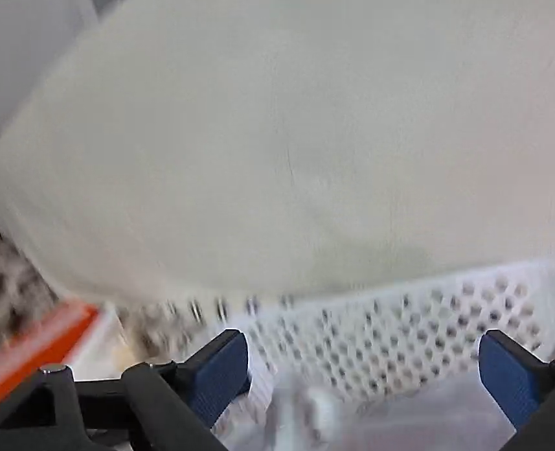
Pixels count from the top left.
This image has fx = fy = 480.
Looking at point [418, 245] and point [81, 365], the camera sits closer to point [418, 245].
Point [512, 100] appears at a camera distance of 34.3 cm.
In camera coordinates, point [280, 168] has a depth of 53.8 cm.
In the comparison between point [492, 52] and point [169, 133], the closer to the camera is point [492, 52].
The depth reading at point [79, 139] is 79.4 cm.
